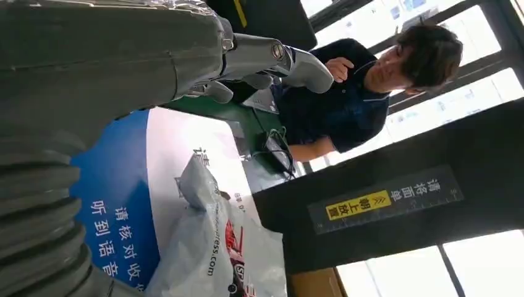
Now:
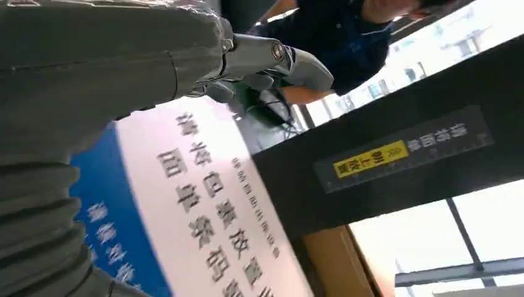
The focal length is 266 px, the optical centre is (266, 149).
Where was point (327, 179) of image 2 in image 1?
[318, 221]
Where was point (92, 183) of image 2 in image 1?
[121, 190]
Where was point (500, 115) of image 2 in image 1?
[468, 175]
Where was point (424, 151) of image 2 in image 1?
[404, 202]
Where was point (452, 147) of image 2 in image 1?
[428, 200]
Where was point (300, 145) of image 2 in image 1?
[298, 186]
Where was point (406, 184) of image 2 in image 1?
[390, 230]
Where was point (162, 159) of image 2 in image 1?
[176, 182]
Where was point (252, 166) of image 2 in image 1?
[252, 203]
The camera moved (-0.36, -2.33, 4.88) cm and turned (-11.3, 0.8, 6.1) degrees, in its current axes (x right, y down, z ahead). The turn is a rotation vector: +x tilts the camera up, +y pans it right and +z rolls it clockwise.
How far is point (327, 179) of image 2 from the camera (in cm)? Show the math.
Match in image 1: (318, 221)
Lens distortion: small
With the camera's turn undone = (318, 221) rotated by (11.3, -0.8, -6.1) degrees = (317, 161)
Disparity in y = 161 - 179 = -18 px
Pixels from centre = 161 - 149 = 12 px
Depth = (focal length × move down - pixels from centre × move ahead) / disparity = (266 × (-2.33) - 12 × 4.88) / (-18) = (-619.78 - 58.56) / (-18) = -678.34 / (-18) = 37.7 cm
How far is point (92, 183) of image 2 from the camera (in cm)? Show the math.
Match in image 1: (121, 190)
Lens distortion: small
With the camera's turn undone = (121, 190) rotated by (11.3, -0.8, -6.1) degrees = (121, 153)
Disparity in y = 153 - 183 = -30 px
Pixels from centre = 153 - 149 = 4 px
Depth = (focal length × move down - pixels from centre × move ahead) / disparity = (266 × (-2.33) - 4 × 4.88) / (-30) = (-619.78 - 19.52) / (-30) = -639.3 / (-30) = 21.3 cm
